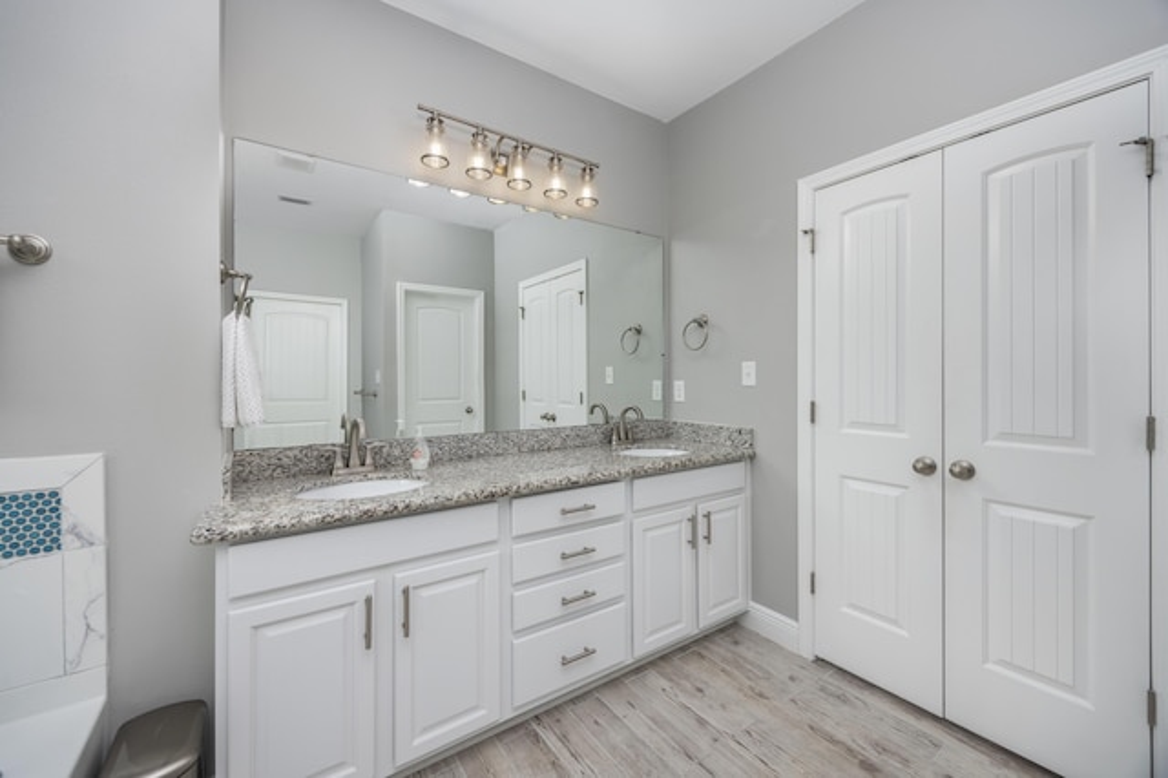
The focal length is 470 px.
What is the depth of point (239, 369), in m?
1.39
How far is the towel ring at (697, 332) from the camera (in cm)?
262.1
